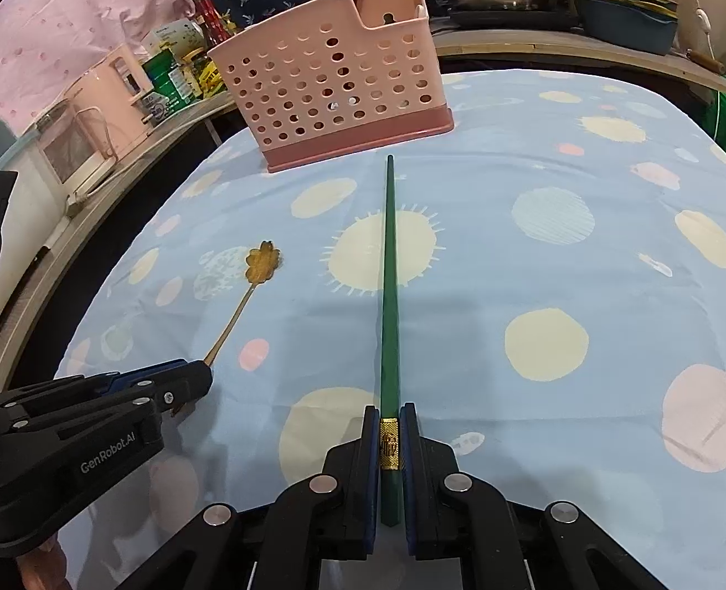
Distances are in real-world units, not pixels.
the point at (x=269, y=400) to the point at (x=497, y=396) dist ... 10.0 cm
the point at (x=497, y=396) depth value ... 11.7 cm
the point at (x=512, y=394) distance from viewpoint ... 11.5 cm
